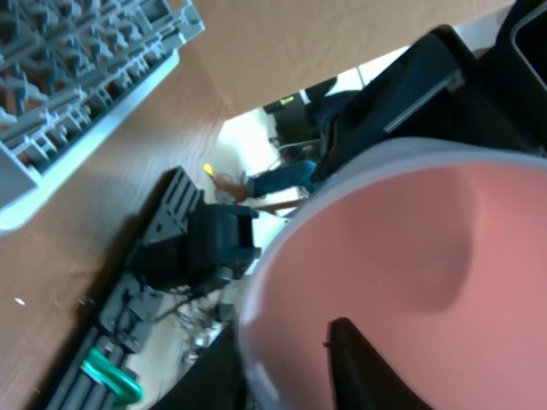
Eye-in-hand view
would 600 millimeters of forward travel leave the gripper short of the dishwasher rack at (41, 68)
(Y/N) N
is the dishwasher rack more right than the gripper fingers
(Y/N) N
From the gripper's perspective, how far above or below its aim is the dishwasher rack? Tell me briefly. Nudge it 30 millimeters up.
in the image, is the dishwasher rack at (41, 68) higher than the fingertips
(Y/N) Y.
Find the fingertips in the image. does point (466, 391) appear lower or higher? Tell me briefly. Point (466, 391) is lower in the image.
